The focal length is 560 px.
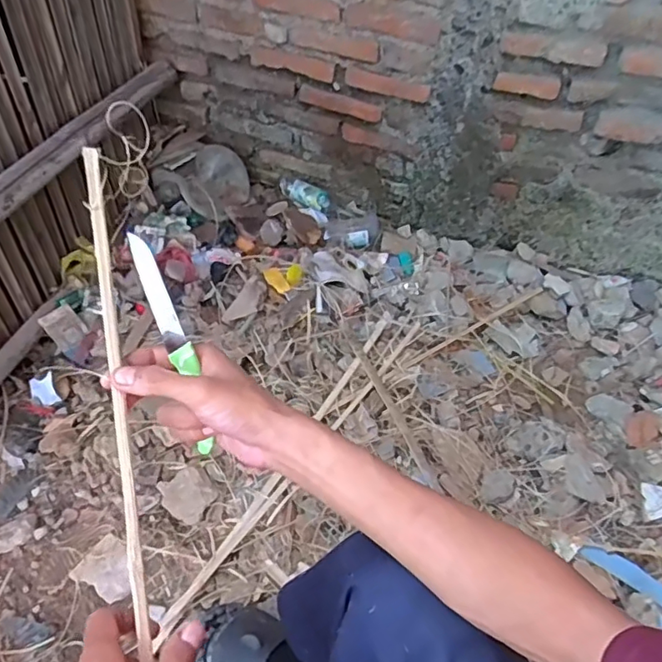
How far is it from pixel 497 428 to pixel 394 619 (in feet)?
2.88

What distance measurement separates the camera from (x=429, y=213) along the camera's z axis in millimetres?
1612

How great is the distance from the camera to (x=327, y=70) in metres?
1.44

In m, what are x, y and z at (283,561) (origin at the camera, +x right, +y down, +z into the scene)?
(-0.087, 0.420, 0.995)

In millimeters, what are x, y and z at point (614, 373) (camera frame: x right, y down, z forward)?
(723, 112, 1435)

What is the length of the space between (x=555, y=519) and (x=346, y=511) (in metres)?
0.85

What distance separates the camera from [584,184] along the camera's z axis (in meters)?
1.50

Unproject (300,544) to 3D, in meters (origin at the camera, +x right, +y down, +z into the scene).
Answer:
(-0.056, 0.395, 1.016)

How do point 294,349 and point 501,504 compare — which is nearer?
point 501,504

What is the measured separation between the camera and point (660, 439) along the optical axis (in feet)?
4.19

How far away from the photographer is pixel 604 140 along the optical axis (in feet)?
4.70

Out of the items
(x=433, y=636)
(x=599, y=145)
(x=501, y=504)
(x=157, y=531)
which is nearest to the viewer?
(x=433, y=636)

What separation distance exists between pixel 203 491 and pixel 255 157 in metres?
1.05

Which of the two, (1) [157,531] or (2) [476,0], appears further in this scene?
(2) [476,0]

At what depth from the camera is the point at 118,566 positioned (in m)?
0.99

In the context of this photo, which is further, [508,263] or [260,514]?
[508,263]

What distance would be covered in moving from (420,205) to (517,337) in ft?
1.52

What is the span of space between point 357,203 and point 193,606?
1.15 meters

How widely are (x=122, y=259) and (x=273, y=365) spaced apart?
0.51m

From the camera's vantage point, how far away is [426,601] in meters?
0.44

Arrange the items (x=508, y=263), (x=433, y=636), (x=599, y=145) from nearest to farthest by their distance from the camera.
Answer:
(x=433, y=636) < (x=599, y=145) < (x=508, y=263)

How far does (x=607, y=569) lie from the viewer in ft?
3.48

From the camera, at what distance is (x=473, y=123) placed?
1.43m
